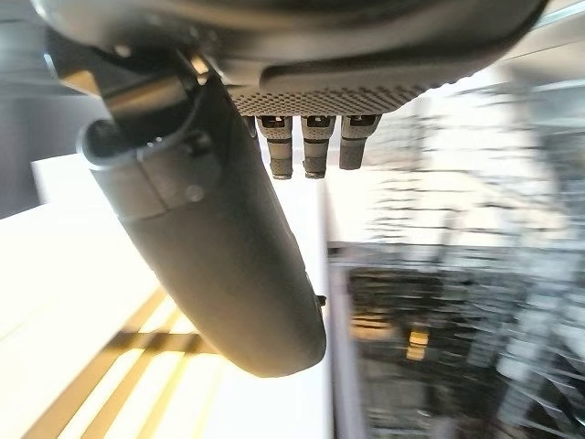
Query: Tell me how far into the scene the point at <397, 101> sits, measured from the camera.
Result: 84 mm
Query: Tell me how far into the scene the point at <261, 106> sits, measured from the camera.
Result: 86 mm
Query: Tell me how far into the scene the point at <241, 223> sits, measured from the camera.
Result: 65 mm
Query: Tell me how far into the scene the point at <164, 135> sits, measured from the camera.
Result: 54 mm
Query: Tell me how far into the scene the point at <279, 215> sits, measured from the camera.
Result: 79 mm
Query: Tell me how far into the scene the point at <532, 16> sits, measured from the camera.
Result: 52 mm
